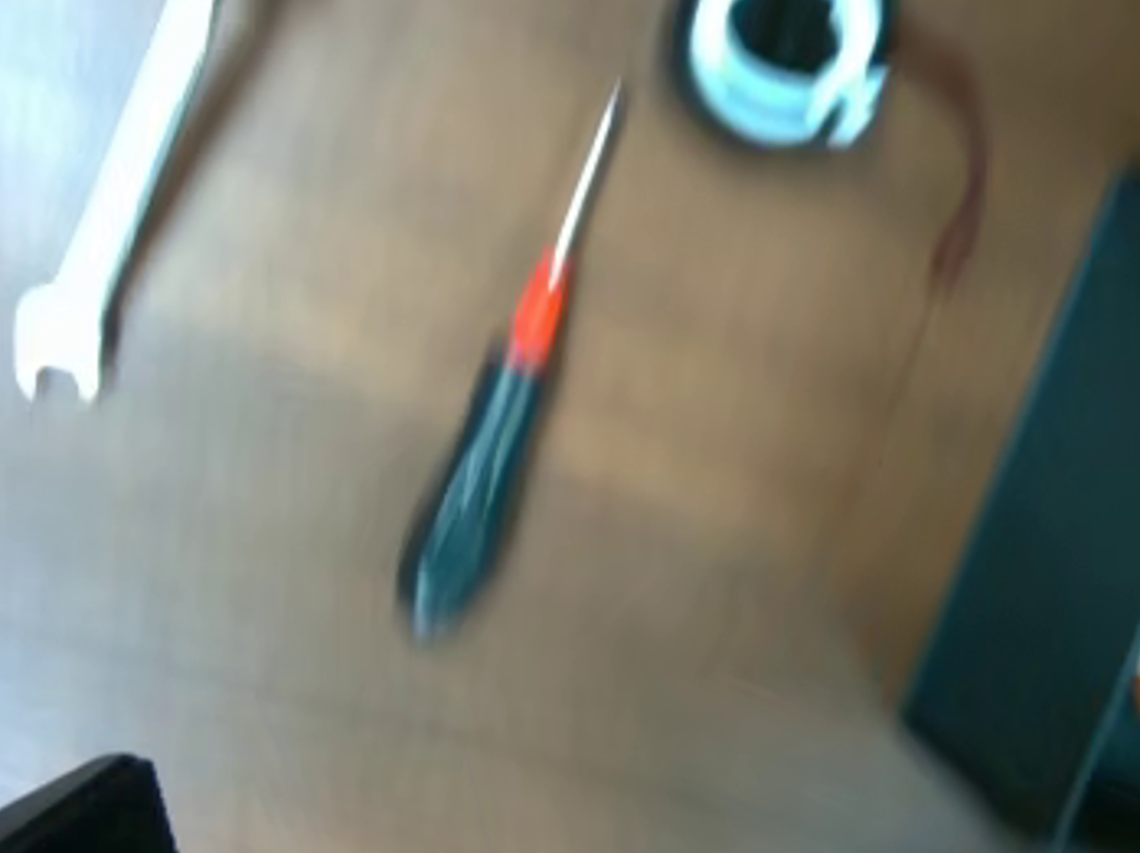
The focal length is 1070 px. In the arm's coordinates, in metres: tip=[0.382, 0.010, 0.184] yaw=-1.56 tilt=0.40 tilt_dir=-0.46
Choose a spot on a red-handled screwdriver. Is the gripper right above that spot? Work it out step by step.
Red-handled screwdriver: pixel (465, 514)
Where the gripper would land: (534, 482)
Offset right in the picture ≈ -0.018 m
Offset up in the picture ≈ -0.006 m
Picture right, in the arm's axes = (cos(yaw), sin(yaw)) = (cos(-1.56), sin(-1.56)) = (0.011, -1.000)
Picture up, in the arm's axes = (-sin(yaw), cos(yaw)) = (1.000, 0.011)
Move = offset right · picture right + offset up · picture up = -0.018 · (0.011, -1.000) + (-0.006) · (1.000, 0.011) = (-0.006, 0.018) m
New position = tip + move = (0.382, 0.010) + (-0.006, 0.018) = (0.376, 0.028) m
Length of the move = √((-0.006)² + 0.018²) = 0.019 m
Lined up (within 0.02 m)? 0.019 < 0.02, so yes
